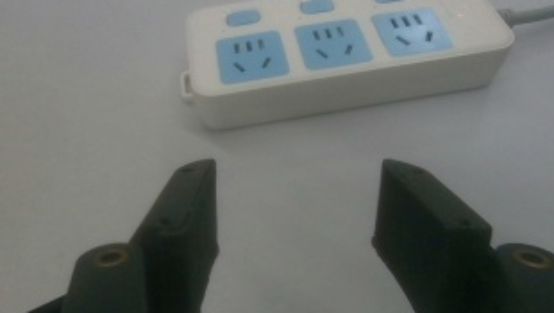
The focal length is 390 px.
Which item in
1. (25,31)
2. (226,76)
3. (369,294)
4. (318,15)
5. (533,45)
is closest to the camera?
(369,294)

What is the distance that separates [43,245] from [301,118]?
0.464 ft

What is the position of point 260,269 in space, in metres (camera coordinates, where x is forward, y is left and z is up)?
(0.168, 0.007, -0.049)

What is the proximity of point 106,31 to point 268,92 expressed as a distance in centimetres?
14.4

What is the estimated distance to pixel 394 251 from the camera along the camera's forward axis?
0.299 feet

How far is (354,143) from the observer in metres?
0.203

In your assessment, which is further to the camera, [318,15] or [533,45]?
[533,45]

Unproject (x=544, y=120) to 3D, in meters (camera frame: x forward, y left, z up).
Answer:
(0.206, -0.139, 0.019)

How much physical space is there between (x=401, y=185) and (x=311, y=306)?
90 mm

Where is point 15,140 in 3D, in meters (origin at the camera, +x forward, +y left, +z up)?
(0.212, 0.147, 0.009)

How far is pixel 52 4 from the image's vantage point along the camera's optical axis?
28.1cm

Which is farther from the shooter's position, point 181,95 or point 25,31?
point 25,31

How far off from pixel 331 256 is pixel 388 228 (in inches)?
3.16

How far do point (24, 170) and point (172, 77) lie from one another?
9.6 centimetres

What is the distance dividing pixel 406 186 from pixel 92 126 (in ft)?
0.614

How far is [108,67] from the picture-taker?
0.242 metres

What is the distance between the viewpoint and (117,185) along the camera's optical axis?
0.194 meters

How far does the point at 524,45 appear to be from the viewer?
0.238m

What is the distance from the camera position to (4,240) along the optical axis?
0.586 ft

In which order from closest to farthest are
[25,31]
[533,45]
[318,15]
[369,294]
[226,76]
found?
1. [369,294]
2. [226,76]
3. [318,15]
4. [533,45]
5. [25,31]

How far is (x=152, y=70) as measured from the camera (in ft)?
0.783

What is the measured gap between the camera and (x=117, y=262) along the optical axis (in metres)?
0.066

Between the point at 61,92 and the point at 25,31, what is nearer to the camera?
the point at 61,92
